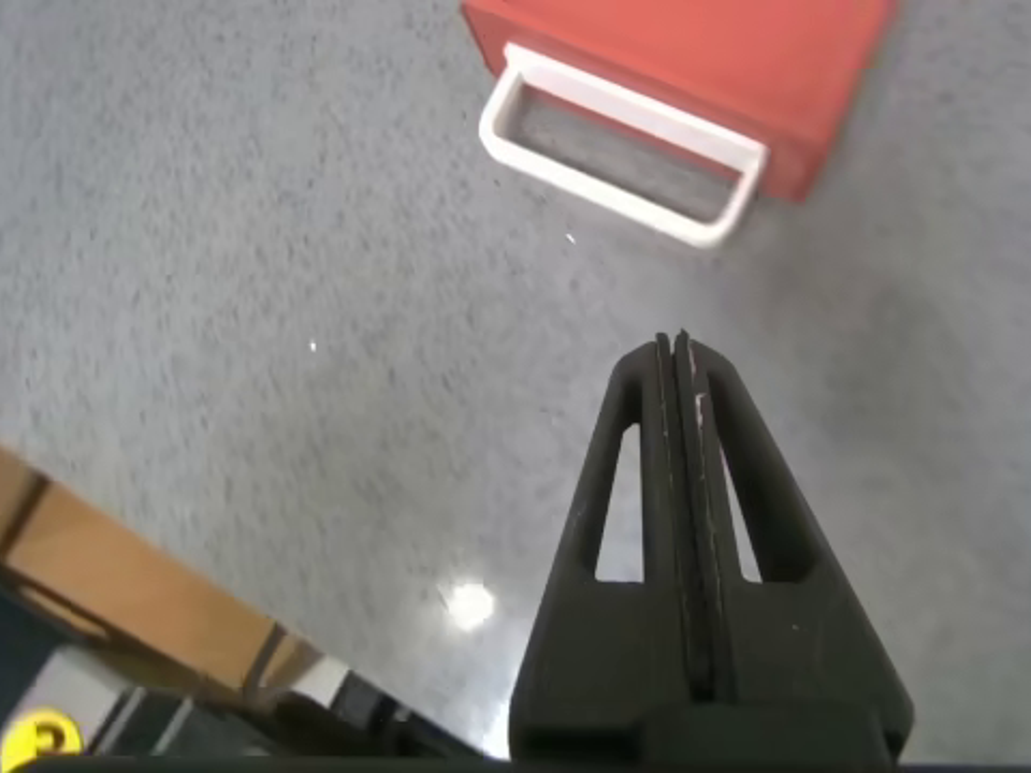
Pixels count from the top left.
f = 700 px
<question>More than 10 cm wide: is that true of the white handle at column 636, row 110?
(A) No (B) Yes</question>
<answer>(A) No</answer>
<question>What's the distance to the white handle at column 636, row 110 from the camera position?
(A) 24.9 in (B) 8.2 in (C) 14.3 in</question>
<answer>(C) 14.3 in</answer>
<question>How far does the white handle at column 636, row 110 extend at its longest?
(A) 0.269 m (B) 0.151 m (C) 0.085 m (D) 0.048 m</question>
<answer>(B) 0.151 m</answer>
